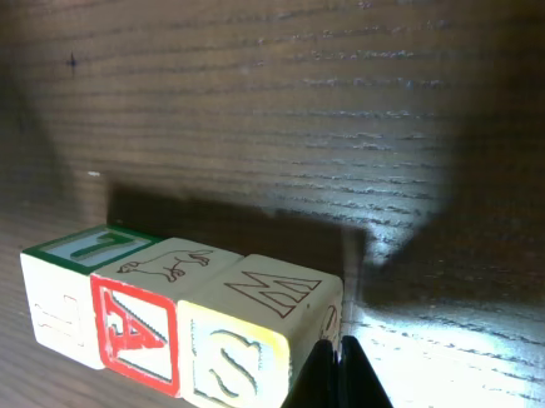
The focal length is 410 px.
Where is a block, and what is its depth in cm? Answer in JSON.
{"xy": [256, 317], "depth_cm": 8.5}
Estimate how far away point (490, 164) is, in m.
0.087
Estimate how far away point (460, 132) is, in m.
0.087
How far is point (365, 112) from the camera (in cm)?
9.4
